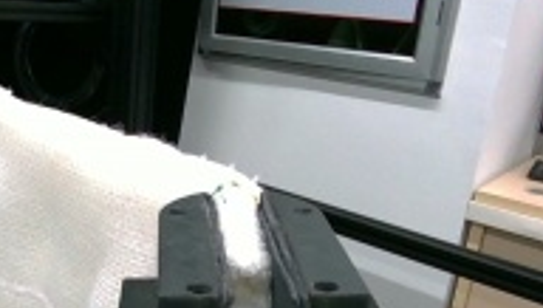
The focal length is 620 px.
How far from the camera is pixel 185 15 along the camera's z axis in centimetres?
135.9

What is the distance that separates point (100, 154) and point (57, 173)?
14 mm

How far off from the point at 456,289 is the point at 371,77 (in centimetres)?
48.0

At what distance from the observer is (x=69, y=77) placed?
4.685 ft

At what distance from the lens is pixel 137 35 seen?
52.67 inches

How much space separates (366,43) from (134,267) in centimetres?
126.0

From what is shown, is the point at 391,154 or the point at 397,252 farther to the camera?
the point at 391,154

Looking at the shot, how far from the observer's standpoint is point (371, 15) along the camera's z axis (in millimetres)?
1329

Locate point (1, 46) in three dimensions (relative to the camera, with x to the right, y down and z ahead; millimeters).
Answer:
(-581, -233, 1274)

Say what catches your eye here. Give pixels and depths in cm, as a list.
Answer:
- towel [49, 250]: 14.8 cm

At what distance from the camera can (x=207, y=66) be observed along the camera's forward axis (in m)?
1.600

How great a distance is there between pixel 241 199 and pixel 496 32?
3.927 ft

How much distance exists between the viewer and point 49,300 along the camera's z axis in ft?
0.493

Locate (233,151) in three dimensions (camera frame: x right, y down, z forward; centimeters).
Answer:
(-10.2, -0.5, 158.1)

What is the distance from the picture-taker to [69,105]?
55.47 inches

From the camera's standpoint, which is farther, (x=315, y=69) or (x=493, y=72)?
(x=315, y=69)

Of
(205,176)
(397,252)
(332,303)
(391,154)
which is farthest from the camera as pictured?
(391,154)

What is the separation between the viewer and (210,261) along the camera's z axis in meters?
0.086
